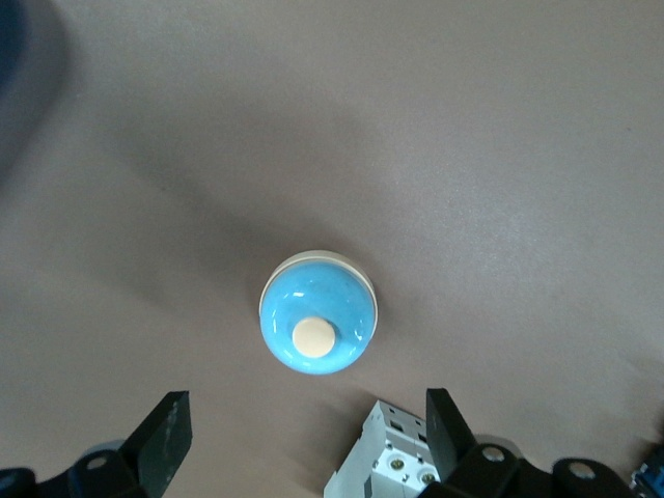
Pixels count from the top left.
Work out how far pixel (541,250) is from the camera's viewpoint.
It's 21.7 cm away.
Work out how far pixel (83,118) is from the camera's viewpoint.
It's 20.8 cm away.
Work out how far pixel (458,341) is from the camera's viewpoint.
It's 22.9 cm away.
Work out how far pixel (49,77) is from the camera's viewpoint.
It's 20.4 cm away.
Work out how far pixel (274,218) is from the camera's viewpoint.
It's 21.7 cm away.
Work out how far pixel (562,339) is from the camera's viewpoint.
It's 22.7 cm away.
